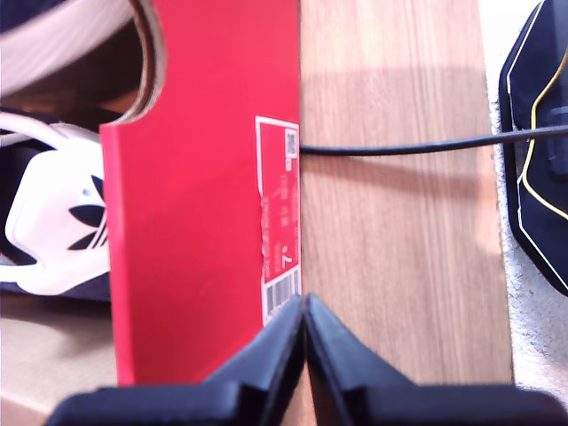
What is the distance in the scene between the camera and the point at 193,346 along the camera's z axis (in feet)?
0.40

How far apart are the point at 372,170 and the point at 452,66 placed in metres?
0.06

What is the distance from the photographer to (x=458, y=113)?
173 mm

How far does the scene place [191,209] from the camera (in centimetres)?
12.1

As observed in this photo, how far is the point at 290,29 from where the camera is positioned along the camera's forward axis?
0.19m

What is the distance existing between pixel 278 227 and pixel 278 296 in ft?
0.10

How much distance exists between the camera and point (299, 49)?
0.20 meters

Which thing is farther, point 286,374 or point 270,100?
point 270,100

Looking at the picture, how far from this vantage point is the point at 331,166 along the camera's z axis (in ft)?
0.65

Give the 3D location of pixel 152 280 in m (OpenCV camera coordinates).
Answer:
(-0.038, 0.016, 0.108)

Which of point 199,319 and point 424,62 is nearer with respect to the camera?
point 199,319

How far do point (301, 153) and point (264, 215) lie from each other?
0.05 metres

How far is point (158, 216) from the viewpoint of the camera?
0.11 metres

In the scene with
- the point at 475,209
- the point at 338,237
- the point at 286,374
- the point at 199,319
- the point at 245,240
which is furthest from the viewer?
the point at 338,237

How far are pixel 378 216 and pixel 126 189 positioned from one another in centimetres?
12.2

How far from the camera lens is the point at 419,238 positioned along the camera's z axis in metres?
0.18

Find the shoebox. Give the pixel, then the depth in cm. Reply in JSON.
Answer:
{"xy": [195, 177], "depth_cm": 12.3}

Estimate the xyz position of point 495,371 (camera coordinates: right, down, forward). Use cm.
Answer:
(8.7, 6.5, 17.4)

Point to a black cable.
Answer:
(399,147)
